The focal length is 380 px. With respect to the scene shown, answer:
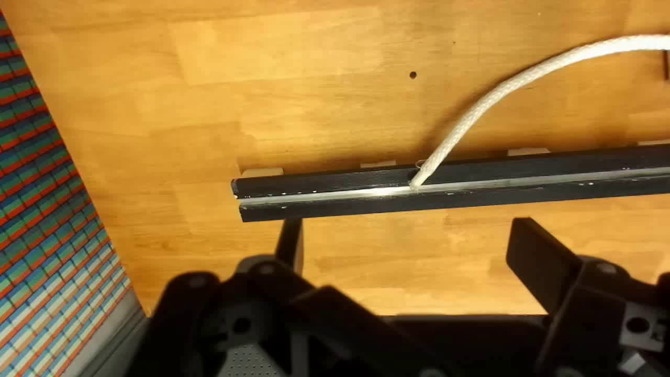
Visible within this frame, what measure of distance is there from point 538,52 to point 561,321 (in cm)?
47.4

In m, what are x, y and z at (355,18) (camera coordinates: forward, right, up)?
(0.467, 0.023, 0.209)

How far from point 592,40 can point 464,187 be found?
22.7 cm

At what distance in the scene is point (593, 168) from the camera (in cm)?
47.9

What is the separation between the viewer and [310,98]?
0.521 metres

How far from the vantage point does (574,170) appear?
48.1cm

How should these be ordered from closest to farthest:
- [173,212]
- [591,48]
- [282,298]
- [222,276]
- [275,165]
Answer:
[282,298]
[591,48]
[275,165]
[173,212]
[222,276]

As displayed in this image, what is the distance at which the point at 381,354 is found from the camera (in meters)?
0.073

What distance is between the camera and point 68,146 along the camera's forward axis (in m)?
0.590

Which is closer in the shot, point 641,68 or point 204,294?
point 204,294

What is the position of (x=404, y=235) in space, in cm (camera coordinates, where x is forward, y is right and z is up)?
(62.1, 11.0, -7.3)

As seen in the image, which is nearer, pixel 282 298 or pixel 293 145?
pixel 282 298

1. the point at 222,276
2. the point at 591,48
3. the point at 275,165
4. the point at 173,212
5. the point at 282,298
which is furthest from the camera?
the point at 222,276

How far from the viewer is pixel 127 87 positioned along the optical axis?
53.3 cm

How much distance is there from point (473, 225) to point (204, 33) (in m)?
0.472

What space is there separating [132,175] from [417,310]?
0.538 m

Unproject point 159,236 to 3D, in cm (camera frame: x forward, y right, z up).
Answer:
(66.5, -30.6, -8.0)

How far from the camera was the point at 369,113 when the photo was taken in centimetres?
52.7

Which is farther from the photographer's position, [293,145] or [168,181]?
[168,181]

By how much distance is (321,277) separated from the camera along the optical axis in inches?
26.84

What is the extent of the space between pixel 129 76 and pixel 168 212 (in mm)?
222

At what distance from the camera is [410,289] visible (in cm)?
67.7

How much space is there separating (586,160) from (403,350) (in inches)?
19.87
